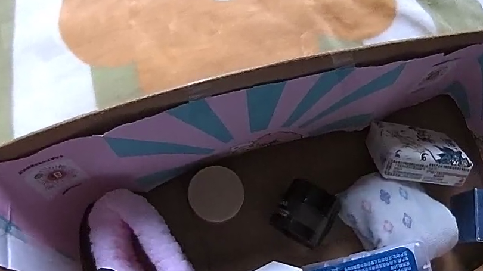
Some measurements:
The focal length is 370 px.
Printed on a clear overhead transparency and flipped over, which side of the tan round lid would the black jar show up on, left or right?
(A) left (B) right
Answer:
A
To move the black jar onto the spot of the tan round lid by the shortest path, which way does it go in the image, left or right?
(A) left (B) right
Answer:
A
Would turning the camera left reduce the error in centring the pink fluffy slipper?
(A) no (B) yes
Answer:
B
